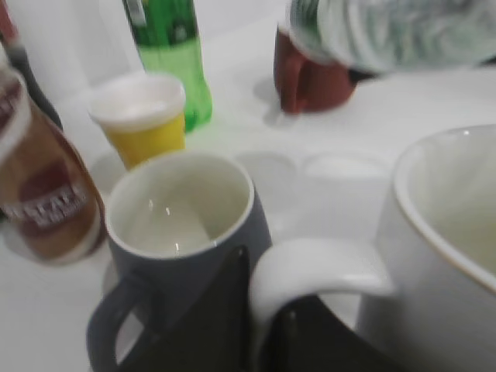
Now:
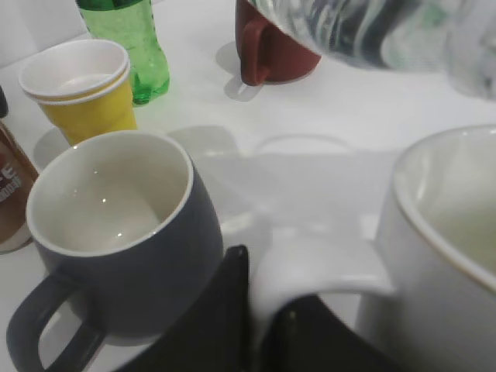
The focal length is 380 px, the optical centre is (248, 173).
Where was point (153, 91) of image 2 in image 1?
[197, 120]
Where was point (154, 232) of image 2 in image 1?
[221, 239]
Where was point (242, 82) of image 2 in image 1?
[281, 112]
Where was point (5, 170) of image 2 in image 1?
[75, 187]
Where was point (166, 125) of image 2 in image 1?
[210, 151]
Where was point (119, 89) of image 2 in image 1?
[176, 116]
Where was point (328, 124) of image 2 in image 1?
[366, 150]
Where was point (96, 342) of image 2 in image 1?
hidden
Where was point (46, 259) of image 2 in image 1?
[119, 263]
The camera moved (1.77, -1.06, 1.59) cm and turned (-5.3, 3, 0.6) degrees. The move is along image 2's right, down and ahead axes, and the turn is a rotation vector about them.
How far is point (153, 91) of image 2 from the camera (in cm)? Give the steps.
Match in image 1: (197, 120)
Lens distortion: small
With the camera's turn undone = (197, 120) rotated by (5.3, -3, -0.6) degrees = (175, 84)
Shift in x = 175 - 153 = 22 px
Pixels from centre = 175 - 248 = -73 px
Depth = (focal length × move right - pixels from centre × move ahead) / shift = (380 × 1.77 - (-73) × 1.59) / 22 = (672.6 - (-116.07)) / 22 = 788.67 / 22 = 35.8 cm
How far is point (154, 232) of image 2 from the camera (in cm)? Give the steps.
Match in image 1: (221, 239)
Lens distortion: small
With the camera's turn undone = (221, 239) rotated by (5.3, -3, -0.6) degrees = (202, 204)
Shift in x = 202 - 154 = 48 px
Pixels from centre = 202 - 248 = -46 px
Depth = (focal length × move right - pixels from centre × move ahead) / shift = (380 × 1.77 - (-46) × 1.59) / 48 = (672.6 - (-73.14)) / 48 = 745.74 / 48 = 15.5 cm
